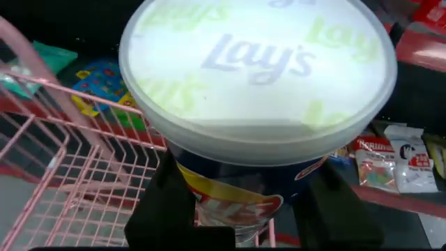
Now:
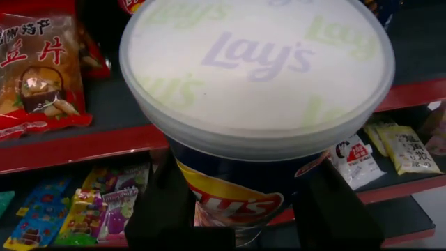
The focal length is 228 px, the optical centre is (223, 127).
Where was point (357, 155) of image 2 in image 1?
[419, 163]
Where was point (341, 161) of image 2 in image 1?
[401, 161]
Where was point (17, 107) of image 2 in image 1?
out of view
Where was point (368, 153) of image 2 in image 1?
[430, 166]
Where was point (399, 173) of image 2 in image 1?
out of view
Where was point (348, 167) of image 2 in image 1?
[407, 170]
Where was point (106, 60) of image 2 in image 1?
out of view
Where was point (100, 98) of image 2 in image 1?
out of view
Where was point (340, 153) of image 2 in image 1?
[403, 154]
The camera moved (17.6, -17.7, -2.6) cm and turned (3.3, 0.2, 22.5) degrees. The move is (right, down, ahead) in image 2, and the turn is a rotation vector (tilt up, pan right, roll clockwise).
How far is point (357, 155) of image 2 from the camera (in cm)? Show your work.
In image 1: (419, 163)
Lens distortion: small
Corrected for the turn = (419, 163) rotated by (-3.3, -0.2, -22.5) degrees = (419, 98)
Shift in x = 419 − 357 = 62 px
Pixels from centre = 419 − 223 = 196 px
Depth = (focal length × move right − pixels from centre × move ahead) / shift = (228 × 17.6 − 196 × (-2.6)) / 62 = (4012.8 − (-509.6)) / 62 = 4522.4 / 62 = 72.9 cm
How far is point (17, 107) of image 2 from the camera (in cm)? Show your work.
In image 1: out of view, so can't triangulate
Depth ≈ 32.4 cm
